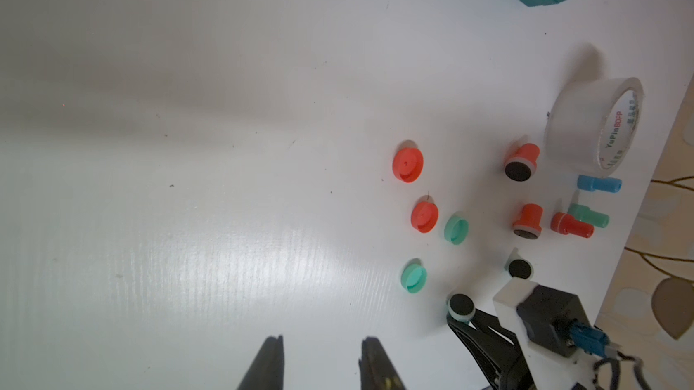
Need depth of the red cap at (408, 162) from the camera.
Options: 48.0 cm | 10.7 cm | 101.9 cm | 22.6 cm
22.6 cm
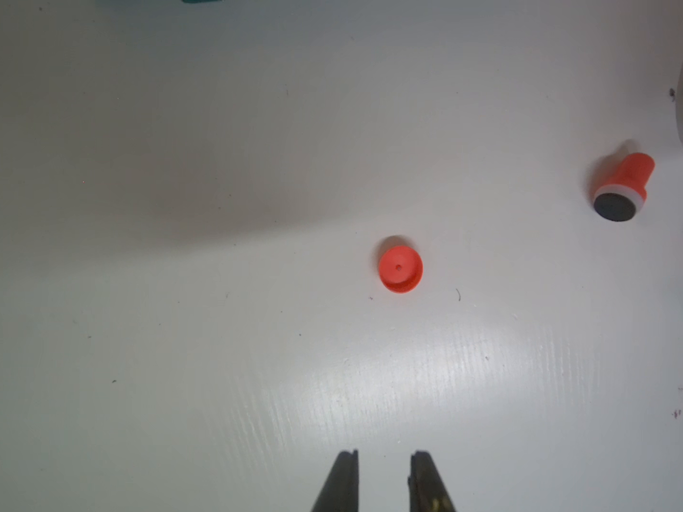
Need depth of the red cap at (400, 262) from the camera.
Options: 62.1 cm | 34.5 cm | 111.9 cm | 19.1 cm
19.1 cm
